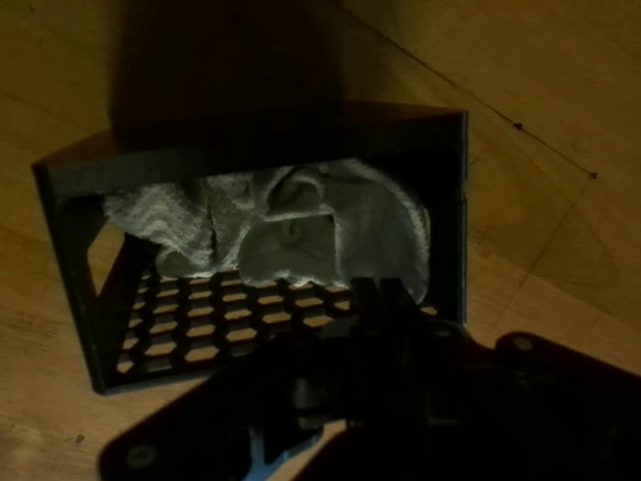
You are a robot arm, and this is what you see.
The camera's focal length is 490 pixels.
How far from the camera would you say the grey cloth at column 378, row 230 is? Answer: About 19.4 cm.
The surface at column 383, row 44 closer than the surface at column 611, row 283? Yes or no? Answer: yes
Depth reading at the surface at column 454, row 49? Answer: Around 28.8 cm.
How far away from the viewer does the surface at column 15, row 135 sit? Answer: It's roughly 24.7 cm from the lens.
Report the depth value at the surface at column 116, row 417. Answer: Estimated at 30.8 cm.
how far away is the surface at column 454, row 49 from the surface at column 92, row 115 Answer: roughly 20.5 cm
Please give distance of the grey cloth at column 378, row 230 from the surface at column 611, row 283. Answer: Somewhere around 25.8 cm.
